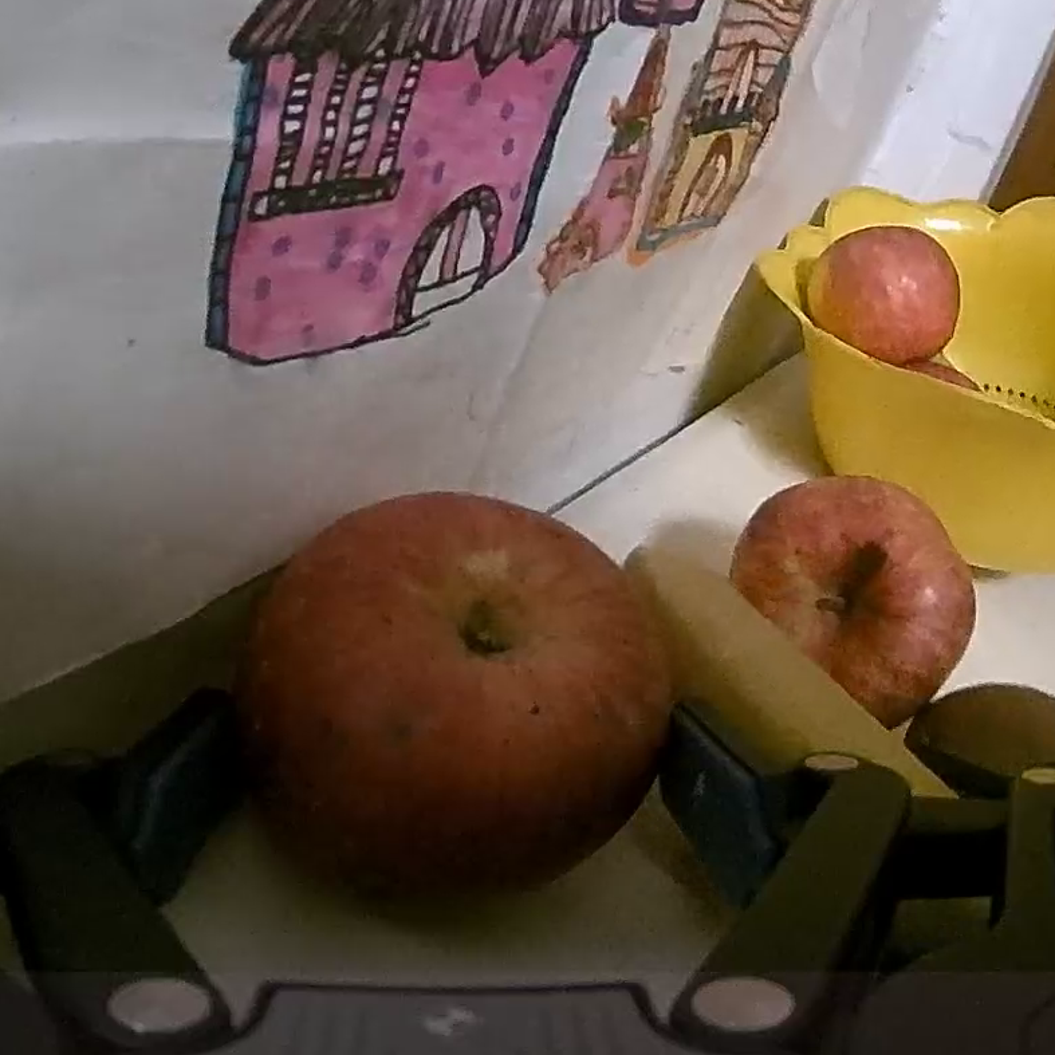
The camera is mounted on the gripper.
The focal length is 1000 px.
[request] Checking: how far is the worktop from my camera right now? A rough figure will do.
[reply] The camera is separated from the worktop by 347 millimetres.
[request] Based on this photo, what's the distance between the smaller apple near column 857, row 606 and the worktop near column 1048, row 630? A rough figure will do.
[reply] A string stretched from the smaller apple near column 857, row 606 to the worktop would measure 202 millimetres.
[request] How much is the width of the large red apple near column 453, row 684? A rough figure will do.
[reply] The physical width of the large red apple near column 453, row 684 comes out to 59 millimetres.
